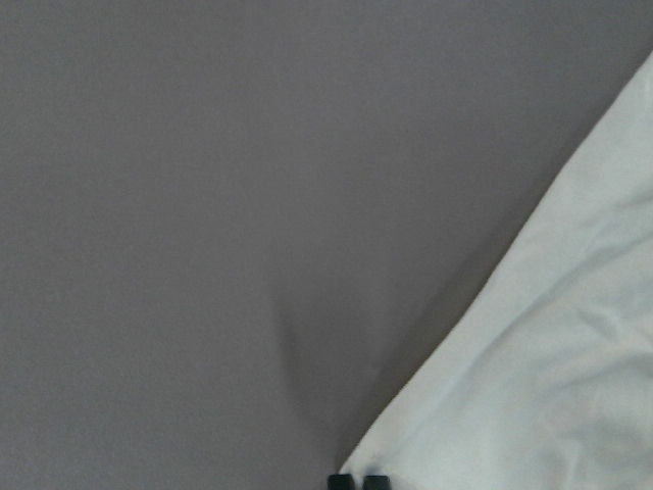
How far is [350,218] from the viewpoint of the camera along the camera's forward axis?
0.155 m

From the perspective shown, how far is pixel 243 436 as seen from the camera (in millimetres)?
151

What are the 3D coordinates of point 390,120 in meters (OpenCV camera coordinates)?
(0.021, -0.042, 0.156)

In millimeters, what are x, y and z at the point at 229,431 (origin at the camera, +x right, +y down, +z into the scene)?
(-31, 58, 150)

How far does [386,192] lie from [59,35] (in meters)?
0.110

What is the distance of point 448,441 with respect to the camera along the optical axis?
15.2 centimetres

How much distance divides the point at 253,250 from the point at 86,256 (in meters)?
0.050

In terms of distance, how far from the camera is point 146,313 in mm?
146

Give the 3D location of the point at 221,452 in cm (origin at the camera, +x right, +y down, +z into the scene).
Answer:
(-3.3, 6.5, 15.0)

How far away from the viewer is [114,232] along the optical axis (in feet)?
0.473

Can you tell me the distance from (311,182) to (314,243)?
0.065 feet

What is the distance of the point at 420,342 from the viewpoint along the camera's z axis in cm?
15.9

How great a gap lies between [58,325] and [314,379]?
0.262 feet

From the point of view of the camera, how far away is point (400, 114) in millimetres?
157

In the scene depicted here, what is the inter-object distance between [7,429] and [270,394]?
78 millimetres

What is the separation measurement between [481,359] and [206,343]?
8.7 centimetres

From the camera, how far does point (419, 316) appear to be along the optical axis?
0.159 m

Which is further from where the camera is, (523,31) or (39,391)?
(523,31)

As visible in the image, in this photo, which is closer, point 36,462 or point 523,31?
point 36,462

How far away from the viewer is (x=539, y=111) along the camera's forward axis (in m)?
0.164
